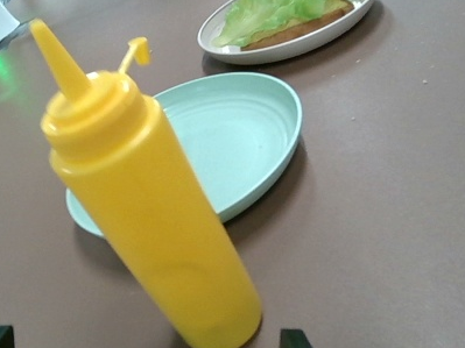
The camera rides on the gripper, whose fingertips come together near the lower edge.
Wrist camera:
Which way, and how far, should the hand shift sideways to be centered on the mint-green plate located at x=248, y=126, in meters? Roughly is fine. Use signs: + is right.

+0.07

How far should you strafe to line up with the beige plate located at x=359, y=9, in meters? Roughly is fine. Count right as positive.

+0.18

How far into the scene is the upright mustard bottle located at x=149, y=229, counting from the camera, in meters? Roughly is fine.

0.17

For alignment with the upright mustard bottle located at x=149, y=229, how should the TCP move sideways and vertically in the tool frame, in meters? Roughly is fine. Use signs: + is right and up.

+0.00, +0.04

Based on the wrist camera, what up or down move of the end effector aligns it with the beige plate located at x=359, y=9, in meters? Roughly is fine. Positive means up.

+0.18

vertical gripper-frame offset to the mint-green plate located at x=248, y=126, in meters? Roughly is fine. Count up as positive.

+0.07

